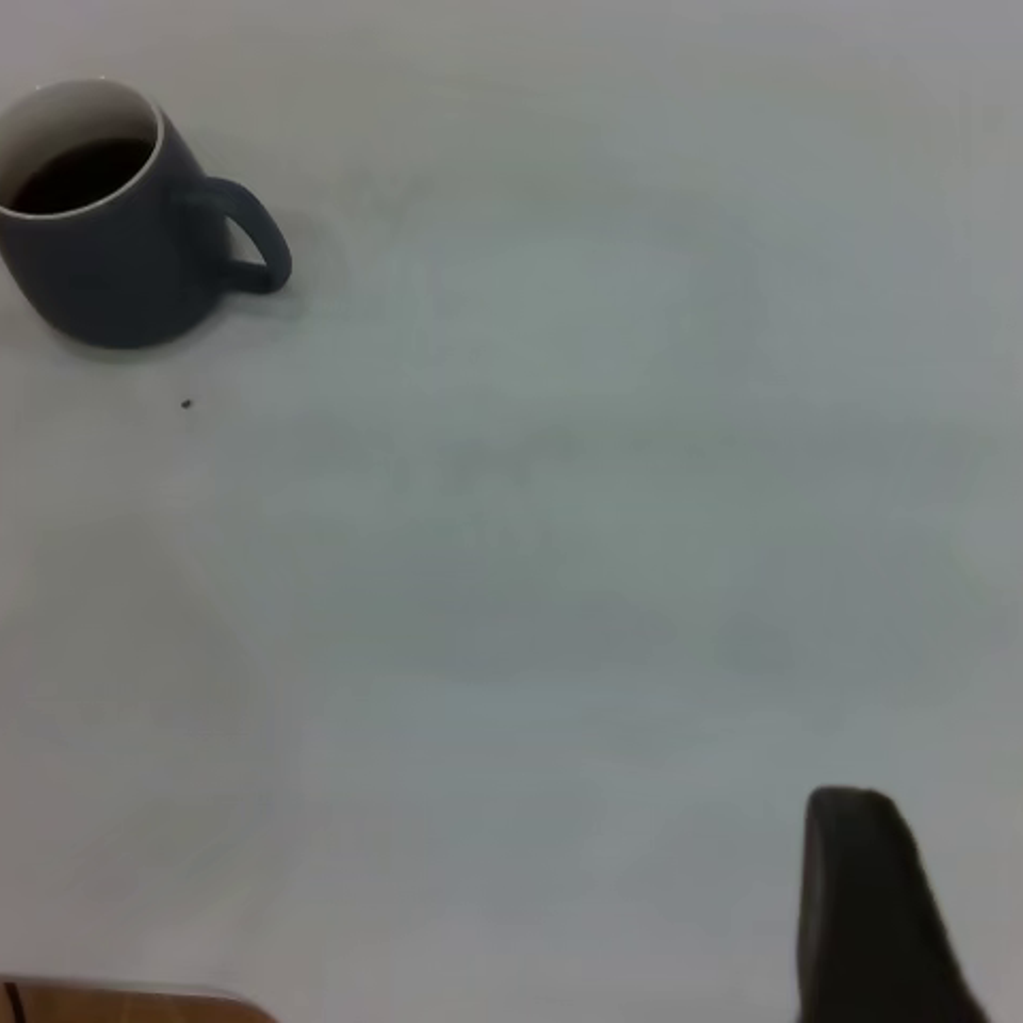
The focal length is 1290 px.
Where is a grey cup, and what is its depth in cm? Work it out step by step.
Location: (109, 241)
Opposite edges: (60, 83), (184, 331)
Size in the image = √((184 - 60)² + (331 - 83)²) = 277 px
Real size ≈ 11.8 cm
Distance = focal length × real size / size in the image = 1290 × 11.8 / 277 = 55.0 cm
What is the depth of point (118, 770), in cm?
49.6
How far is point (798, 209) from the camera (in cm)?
63.3
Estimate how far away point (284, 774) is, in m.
0.493
